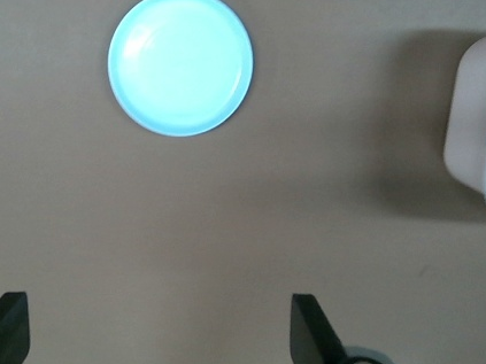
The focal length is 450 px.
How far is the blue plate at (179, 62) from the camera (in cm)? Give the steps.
Actual size ~ 18.5 cm
Opposite edges: (108, 63), (252, 63)
Size in the image = 252 - 108 = 144 px
Distance = focal length * actual size / size in the image = 450 * 18.5 / 144 = 57.8 cm
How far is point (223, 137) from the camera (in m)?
0.608
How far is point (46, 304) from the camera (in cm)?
65.7
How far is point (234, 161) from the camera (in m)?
0.613
